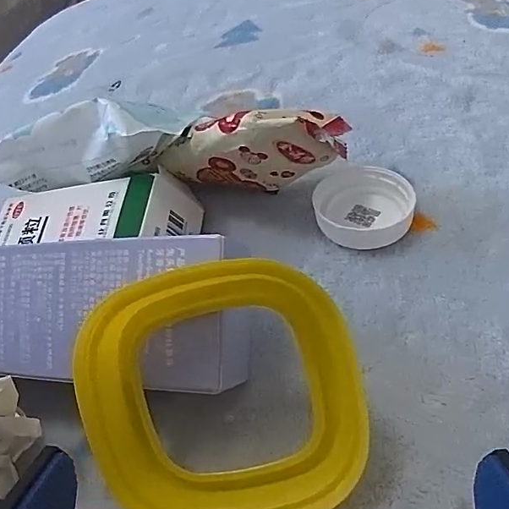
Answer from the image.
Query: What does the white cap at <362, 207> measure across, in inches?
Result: 1.6 inches wide.
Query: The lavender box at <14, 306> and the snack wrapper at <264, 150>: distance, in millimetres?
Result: Somewhere around 104 millimetres.
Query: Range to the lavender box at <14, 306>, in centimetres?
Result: Somewhere near 15.3 centimetres.
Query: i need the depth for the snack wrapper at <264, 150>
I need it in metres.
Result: Maybe 0.186 metres.
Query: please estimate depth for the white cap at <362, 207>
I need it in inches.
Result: Depth: 8.2 inches.
